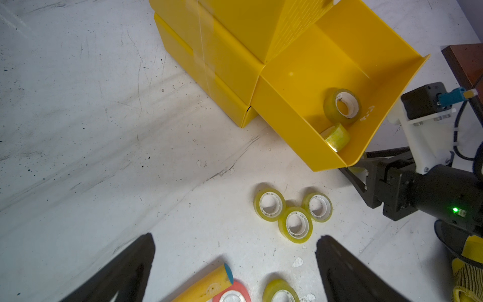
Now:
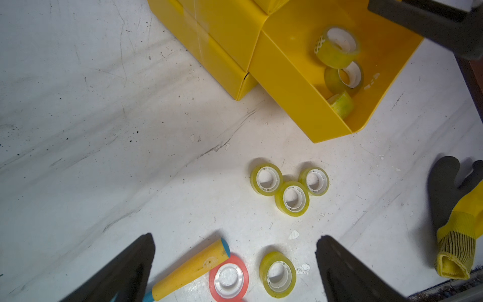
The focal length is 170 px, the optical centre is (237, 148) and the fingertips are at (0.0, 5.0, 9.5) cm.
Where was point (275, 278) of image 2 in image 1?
out of view
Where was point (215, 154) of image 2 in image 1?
[220, 179]
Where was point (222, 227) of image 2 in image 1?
[226, 252]
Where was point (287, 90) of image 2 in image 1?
[285, 124]
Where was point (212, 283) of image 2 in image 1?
out of view
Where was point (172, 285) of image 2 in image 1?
out of view
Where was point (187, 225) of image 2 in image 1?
[192, 249]
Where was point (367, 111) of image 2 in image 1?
[362, 143]
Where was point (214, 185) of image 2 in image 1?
[218, 209]
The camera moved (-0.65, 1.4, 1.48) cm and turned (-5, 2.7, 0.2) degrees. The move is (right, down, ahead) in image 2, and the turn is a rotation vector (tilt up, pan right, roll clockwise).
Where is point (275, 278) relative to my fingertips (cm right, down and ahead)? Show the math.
In image 1: out of view, so can't triangulate
Estimated depth ≈ 24.4 cm
Right of the camera ≈ 5.4 cm
Down from the camera ≈ 17.5 cm
Offset = (right, down, depth) - fingertips = (5.4, 17.5, 24.4) - (0.0, 5.0, 9.5) = (5.4, 12.5, 14.9) cm
Is that point where the fingertips would close? no
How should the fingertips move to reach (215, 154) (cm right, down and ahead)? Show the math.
In image 1: (220, 179)
Lens distortion: small, but non-square pixels can throw off triangulation
Estimated depth ≈ 26.4 cm
Right of the camera = (x - centre x) * depth / focal length = (215 - 237) * 26.4 / 170 = -3.4 cm
Down from the camera = (y - centre y) * depth / focal length = (154 - 148) * 26.4 / 170 = 0.9 cm
Offset = (right, down, depth) - fingertips = (-3.4, 0.9, 26.4) - (0.0, 5.0, 9.5) = (-3.4, -4.1, 16.9) cm
Is that point where the fingertips would close? no
